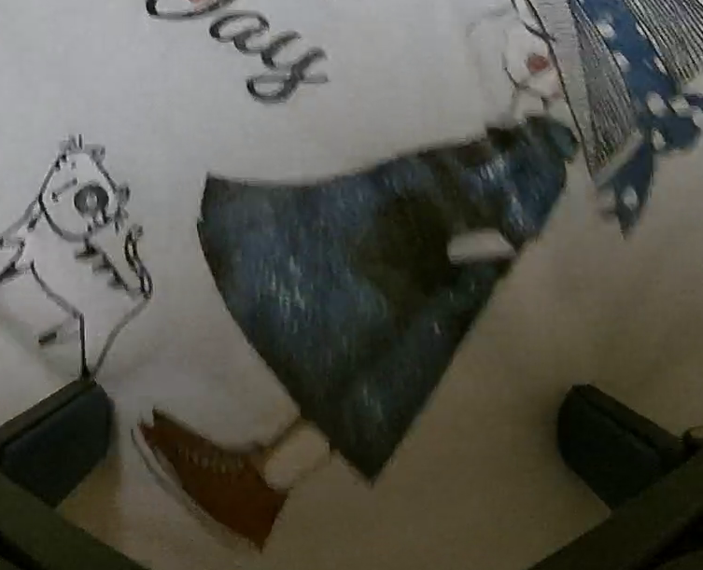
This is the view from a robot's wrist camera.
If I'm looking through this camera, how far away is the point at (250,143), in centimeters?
It's about 14.9 cm away.

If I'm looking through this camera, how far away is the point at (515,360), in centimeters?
Roughly 13.1 cm.

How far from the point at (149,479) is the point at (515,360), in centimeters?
About 7.6 cm, straight-line.

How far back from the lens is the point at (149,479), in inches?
5.2 in.

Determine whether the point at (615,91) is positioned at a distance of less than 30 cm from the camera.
yep

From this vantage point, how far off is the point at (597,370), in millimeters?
The point at (597,370) sits about 134 mm away.

